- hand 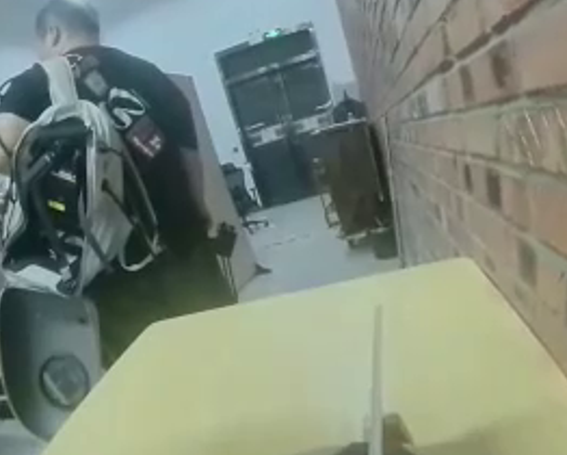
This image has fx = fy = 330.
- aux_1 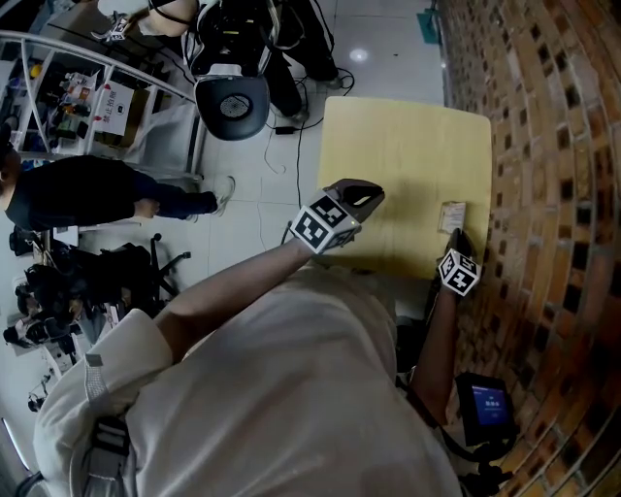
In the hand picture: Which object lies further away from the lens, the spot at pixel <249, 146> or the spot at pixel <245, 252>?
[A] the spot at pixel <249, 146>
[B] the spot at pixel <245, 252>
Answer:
[A] the spot at pixel <249, 146>
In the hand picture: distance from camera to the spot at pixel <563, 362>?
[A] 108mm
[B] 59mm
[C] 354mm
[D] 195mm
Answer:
[D] 195mm
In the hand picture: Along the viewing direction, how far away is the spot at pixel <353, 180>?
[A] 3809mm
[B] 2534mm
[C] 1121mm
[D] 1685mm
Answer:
[B] 2534mm
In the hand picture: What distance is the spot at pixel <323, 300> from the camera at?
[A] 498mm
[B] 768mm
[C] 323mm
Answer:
[A] 498mm
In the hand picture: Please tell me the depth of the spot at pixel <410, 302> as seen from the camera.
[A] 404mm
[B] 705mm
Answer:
[A] 404mm
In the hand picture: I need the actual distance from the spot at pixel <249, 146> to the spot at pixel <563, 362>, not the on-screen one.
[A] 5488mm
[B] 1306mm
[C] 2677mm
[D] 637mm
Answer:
[A] 5488mm
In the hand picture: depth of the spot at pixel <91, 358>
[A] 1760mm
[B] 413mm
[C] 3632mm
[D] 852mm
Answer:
[D] 852mm
